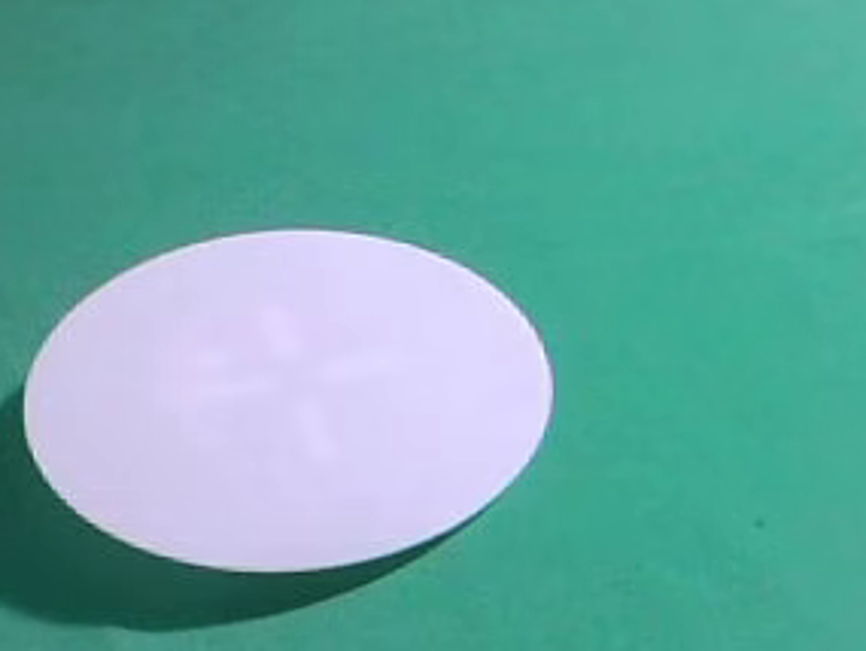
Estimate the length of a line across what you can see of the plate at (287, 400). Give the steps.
Real size ≈ 11.8 cm
Edges: (25, 400), (551, 400)
Apparent size = 551 − 25 = 526 px
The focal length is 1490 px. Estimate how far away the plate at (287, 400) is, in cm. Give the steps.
Distance from the camera = focal length × real size ÷ apparent size = 1490 × 11.8 ÷ 526 = 33.4 cm
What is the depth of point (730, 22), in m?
0.485
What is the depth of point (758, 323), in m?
0.363
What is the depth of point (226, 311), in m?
0.365
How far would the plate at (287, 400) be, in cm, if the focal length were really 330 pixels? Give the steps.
Distance from the camera = focal length × real size ÷ apparent size = 330 × 11.8 ÷ 526 = 7.4 cm
